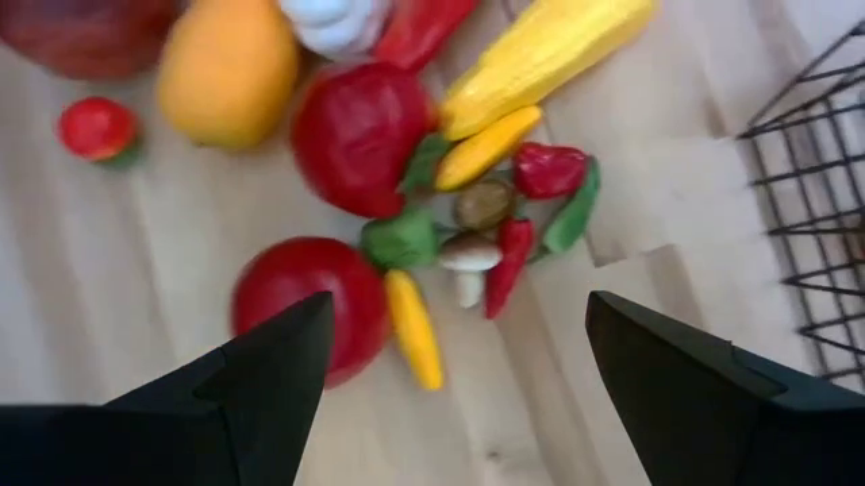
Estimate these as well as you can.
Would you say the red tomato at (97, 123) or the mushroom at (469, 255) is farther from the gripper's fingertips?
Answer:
The red tomato.
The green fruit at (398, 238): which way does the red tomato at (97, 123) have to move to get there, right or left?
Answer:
Right.
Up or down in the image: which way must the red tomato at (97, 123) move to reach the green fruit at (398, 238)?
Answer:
Down.
